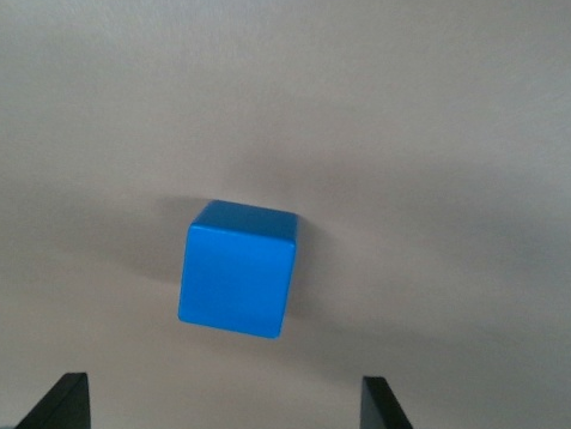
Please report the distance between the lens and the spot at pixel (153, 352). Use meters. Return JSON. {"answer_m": 0.27}
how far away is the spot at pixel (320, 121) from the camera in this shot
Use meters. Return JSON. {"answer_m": 0.23}
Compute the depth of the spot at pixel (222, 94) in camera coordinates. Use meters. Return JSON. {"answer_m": 0.23}
